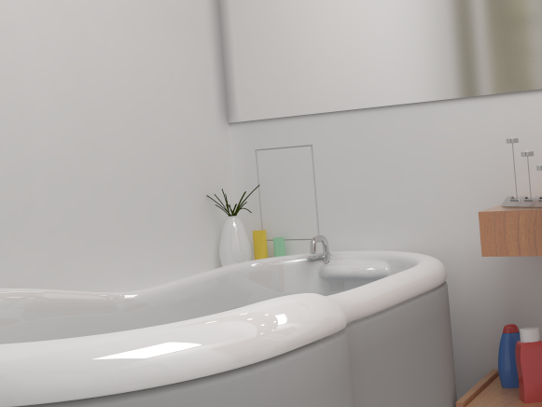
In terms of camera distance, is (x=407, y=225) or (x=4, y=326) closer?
(x=4, y=326)

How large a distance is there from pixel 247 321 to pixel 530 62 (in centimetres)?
153

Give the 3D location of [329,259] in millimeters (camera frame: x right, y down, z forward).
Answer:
(196, 184, 2762)

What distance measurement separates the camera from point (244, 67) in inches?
119

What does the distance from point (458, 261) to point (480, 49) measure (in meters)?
0.68

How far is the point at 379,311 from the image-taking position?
201cm

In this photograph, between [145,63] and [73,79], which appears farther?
[145,63]

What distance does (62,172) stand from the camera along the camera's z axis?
2.36 m

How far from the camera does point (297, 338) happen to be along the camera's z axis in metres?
1.38

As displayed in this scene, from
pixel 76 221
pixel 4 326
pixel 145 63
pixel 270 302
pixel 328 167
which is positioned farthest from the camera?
pixel 328 167

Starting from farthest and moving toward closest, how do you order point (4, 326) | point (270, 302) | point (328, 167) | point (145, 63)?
point (328, 167), point (145, 63), point (4, 326), point (270, 302)

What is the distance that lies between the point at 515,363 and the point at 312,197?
0.89 m

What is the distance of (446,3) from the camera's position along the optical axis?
2594 millimetres

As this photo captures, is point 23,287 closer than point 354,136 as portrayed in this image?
Yes

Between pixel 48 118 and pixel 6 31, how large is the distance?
0.26 meters

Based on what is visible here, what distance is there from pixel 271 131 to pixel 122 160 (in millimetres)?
631

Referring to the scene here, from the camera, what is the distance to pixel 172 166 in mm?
2777

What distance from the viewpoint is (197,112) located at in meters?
2.91

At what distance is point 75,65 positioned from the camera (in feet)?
7.90

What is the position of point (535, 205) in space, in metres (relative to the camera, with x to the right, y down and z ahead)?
(0.72, 0.01, 2.26)

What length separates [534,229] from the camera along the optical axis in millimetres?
2170

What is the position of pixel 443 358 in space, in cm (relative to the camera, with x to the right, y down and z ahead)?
(48, 43, 230)

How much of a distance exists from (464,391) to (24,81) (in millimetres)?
1655
